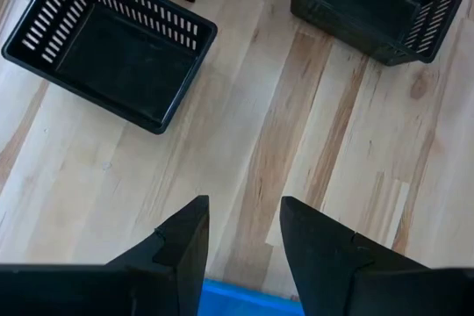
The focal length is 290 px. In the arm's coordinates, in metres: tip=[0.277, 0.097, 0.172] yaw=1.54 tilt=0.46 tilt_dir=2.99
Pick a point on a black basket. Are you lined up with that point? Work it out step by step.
Black basket: pixel (119, 49)
Where the gripper would land: (224, 198)
Gap right in the image ~ -0.111 m
Gap up in the image ~ 0.160 m
Image right, in the arm's axes = (cos(yaw), sin(yaw)) = (cos(1.54), sin(1.54)) = (0.031, 1.000)
Image up, in the arm's axes = (-sin(yaw), cos(yaw)) = (-1.000, 0.031)
Move = gap right * image right + gap up * image up = -0.111 * (0.031, 1.000) + 0.160 * (-1.000, 0.031) = (-0.163, -0.106) m
Target = tip + move = (0.277, 0.097) + (-0.163, -0.106) = (0.114, -0.009) m
Length of the move = sqrt((-0.163)**2 + (-0.106)**2) = 0.194 m
Lined up (within 0.02 m)? 0.194 >= 0.02, so no
